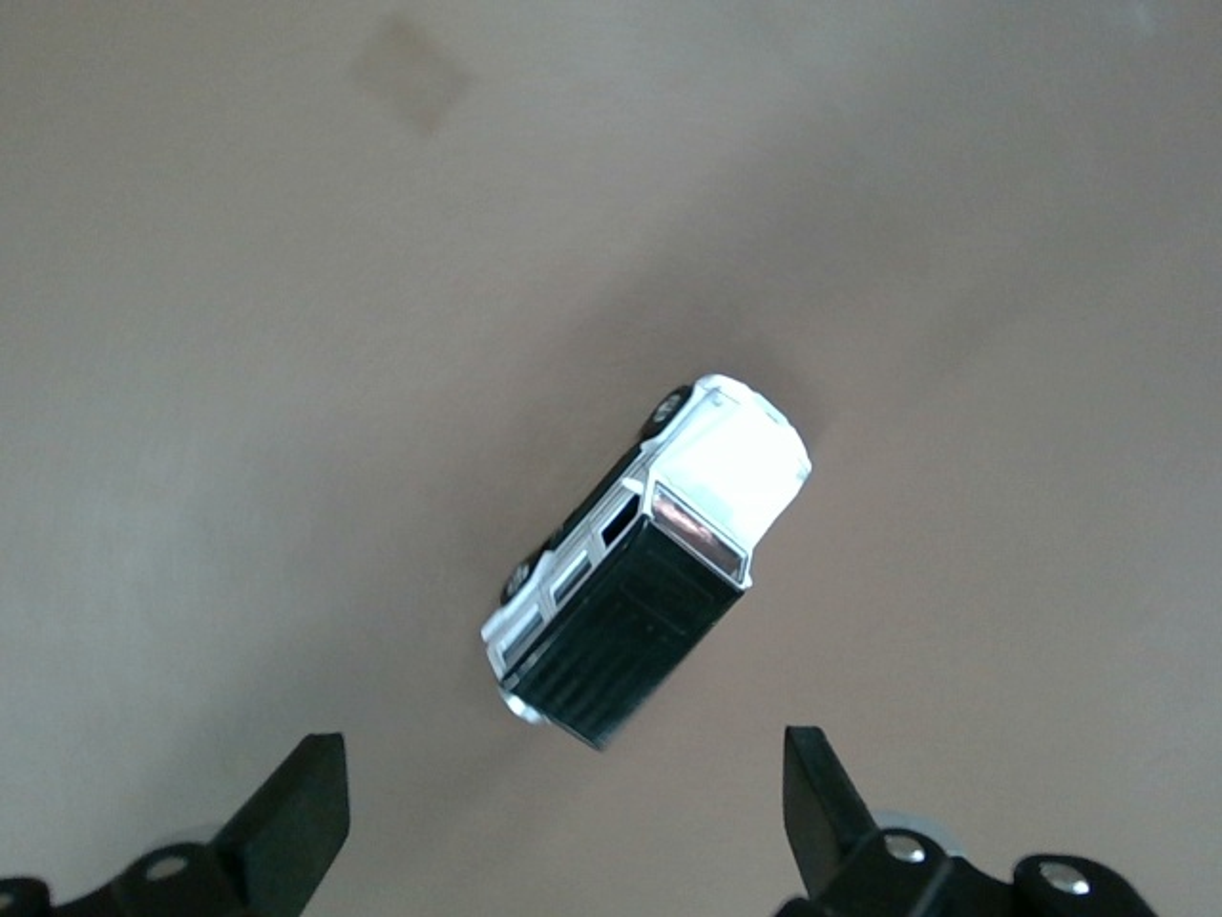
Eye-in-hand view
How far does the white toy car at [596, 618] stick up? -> 0.046 metres
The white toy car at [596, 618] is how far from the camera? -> 0.230 metres
